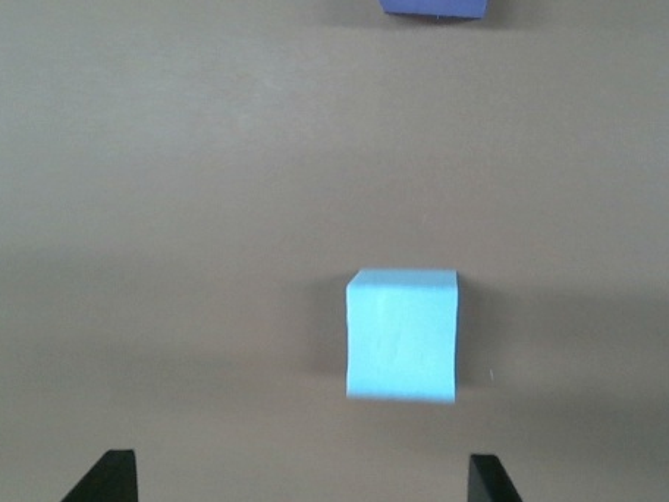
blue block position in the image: <402, 333>
